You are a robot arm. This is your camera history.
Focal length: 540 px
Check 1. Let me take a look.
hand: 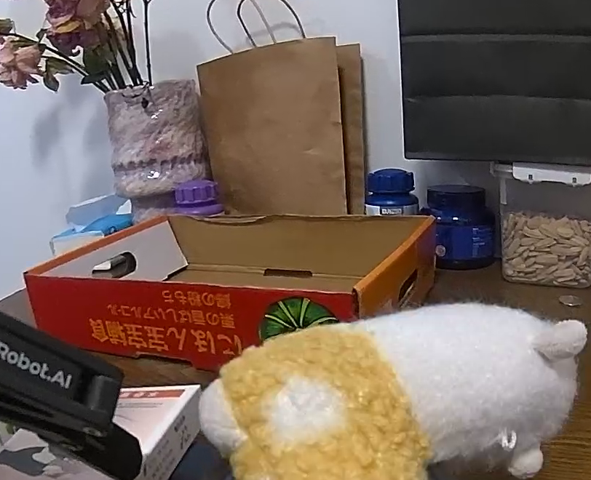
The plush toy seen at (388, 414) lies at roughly 12.0 centimetres from the camera.
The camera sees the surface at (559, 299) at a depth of 46.2 centimetres.
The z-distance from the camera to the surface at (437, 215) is 58.7 centimetres.
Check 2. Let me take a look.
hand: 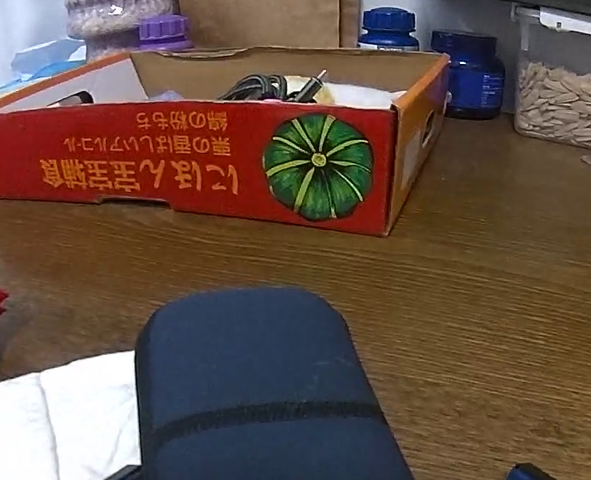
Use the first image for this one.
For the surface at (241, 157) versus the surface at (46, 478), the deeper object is the surface at (241, 157).
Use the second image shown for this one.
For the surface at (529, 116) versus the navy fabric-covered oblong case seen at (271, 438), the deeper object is the surface at (529, 116).
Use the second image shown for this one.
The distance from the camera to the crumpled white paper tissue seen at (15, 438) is 14.8 centimetres.
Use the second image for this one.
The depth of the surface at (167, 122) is 29.3 centimetres.
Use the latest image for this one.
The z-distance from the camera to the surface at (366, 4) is 56.4 centimetres.
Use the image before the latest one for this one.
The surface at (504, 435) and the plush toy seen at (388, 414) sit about 3.7 centimetres from each other.
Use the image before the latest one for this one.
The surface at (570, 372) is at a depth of 13.5 centimetres.
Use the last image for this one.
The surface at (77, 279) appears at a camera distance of 26.3 centimetres.
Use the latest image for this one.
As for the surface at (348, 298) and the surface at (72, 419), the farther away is the surface at (348, 298).
